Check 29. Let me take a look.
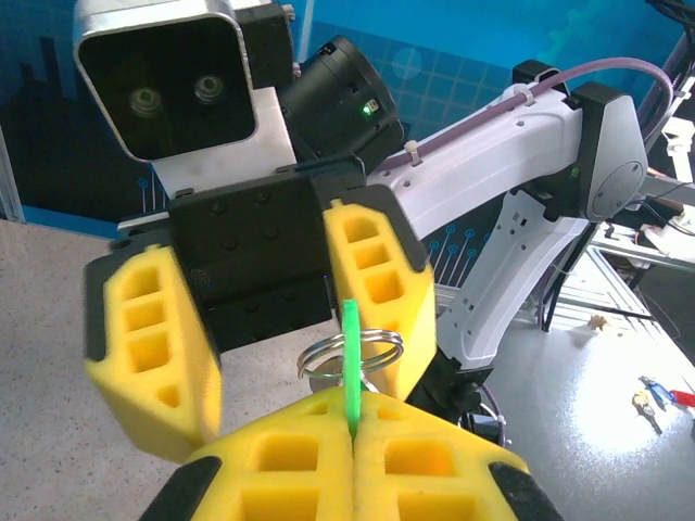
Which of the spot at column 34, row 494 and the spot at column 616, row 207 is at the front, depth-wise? spot at column 616, row 207
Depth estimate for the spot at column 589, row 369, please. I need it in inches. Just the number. 28.5
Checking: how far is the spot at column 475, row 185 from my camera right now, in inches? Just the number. 11.9
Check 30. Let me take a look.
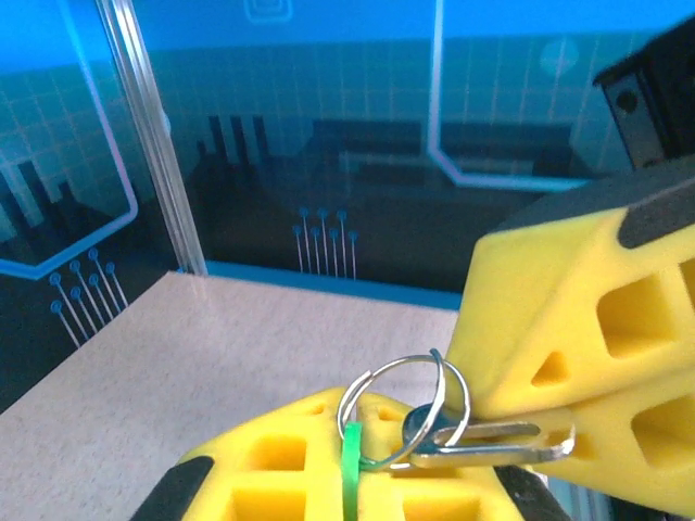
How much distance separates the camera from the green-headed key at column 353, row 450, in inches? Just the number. 2.5
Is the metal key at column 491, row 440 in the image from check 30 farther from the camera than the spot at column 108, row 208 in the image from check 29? no
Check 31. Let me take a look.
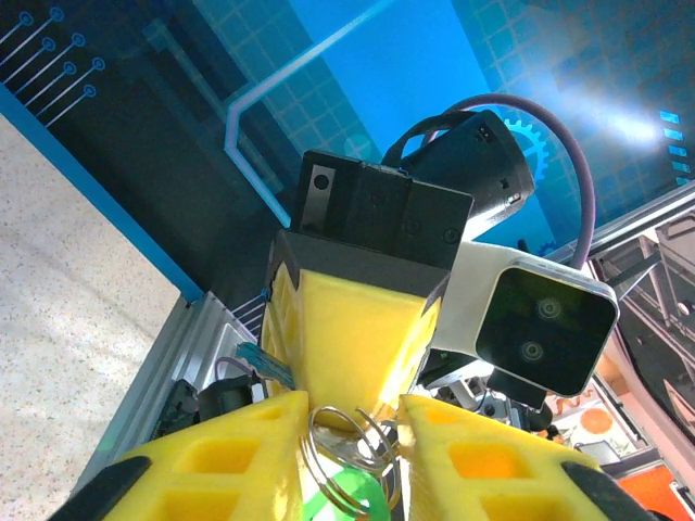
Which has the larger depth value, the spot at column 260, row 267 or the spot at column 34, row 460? spot at column 260, row 267
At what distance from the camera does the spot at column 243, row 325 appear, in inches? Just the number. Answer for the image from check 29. 6.8
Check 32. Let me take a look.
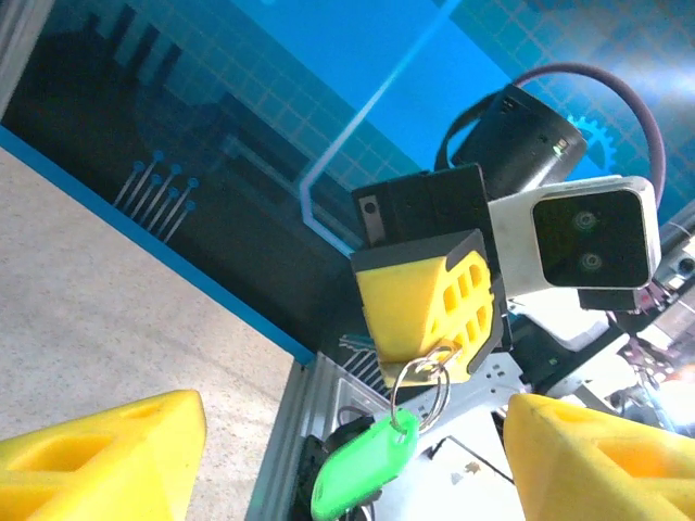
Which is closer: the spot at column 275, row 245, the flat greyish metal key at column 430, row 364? flat greyish metal key at column 430, row 364
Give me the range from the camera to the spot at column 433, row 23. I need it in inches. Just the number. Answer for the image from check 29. 23.0
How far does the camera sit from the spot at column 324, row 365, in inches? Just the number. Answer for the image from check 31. 3.9
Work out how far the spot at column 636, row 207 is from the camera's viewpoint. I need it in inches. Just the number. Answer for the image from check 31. 29.0
